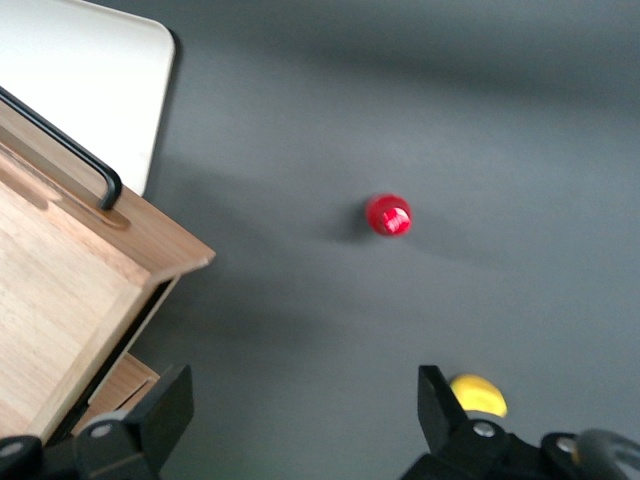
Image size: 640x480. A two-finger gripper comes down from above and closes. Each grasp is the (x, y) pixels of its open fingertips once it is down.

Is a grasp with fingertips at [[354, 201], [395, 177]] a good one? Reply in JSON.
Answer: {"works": false, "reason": "misses"}

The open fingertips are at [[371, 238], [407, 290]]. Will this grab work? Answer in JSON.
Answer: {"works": false, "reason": "misses"}

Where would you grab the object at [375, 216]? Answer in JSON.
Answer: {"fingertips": [[372, 238], [401, 198]]}

